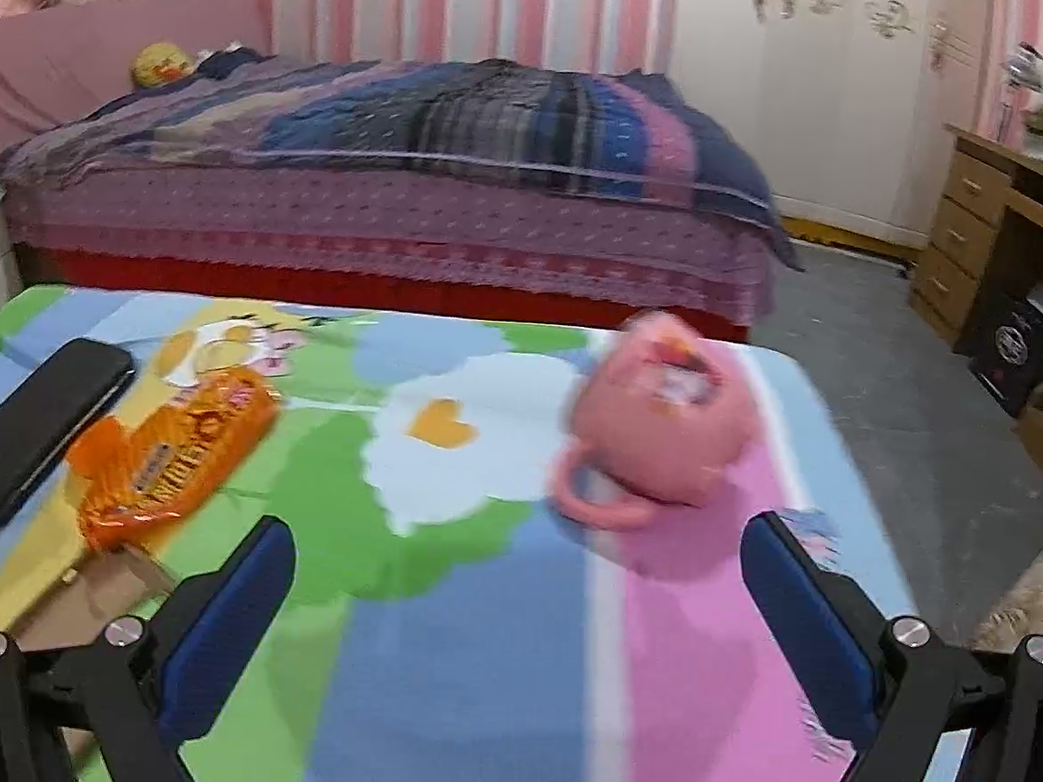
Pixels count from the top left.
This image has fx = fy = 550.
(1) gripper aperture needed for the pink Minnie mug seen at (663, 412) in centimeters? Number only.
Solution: 7.5
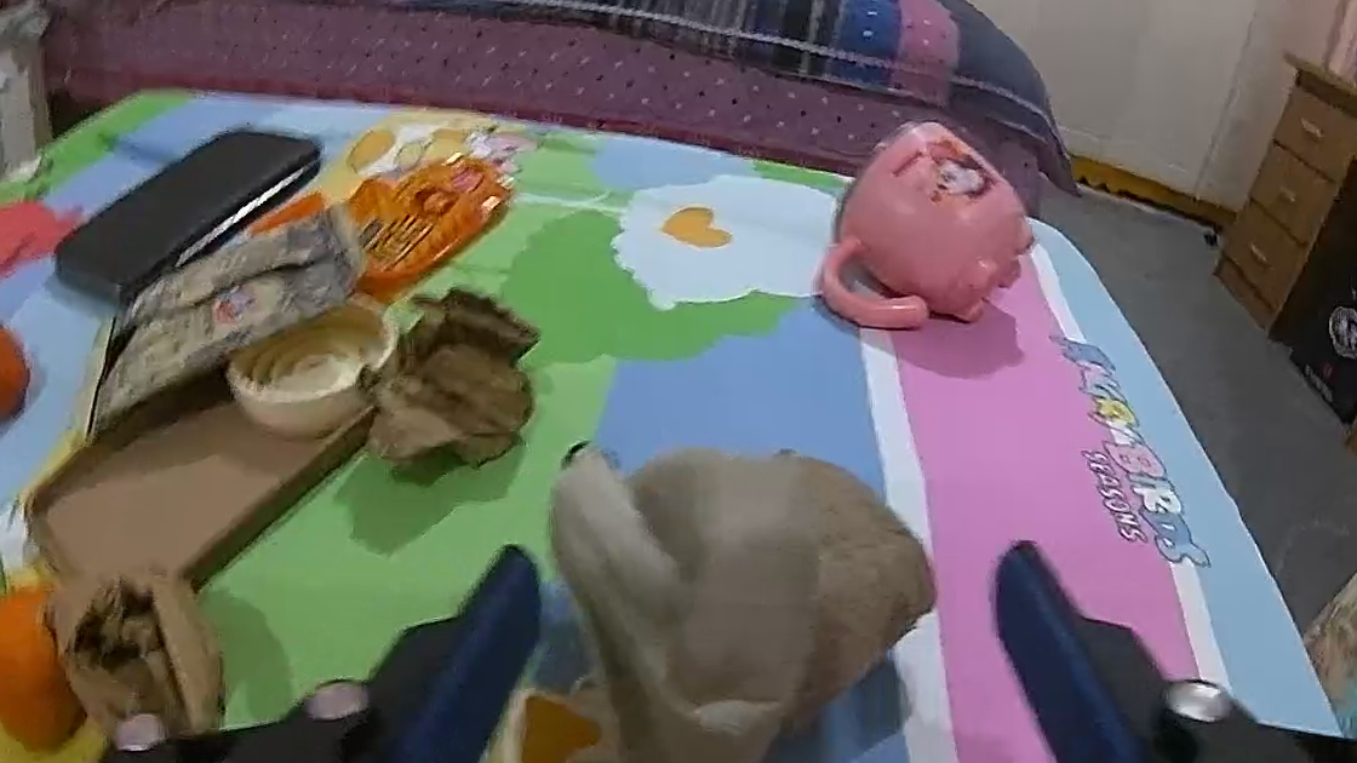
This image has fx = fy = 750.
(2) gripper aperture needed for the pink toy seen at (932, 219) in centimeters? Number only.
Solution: 7.7
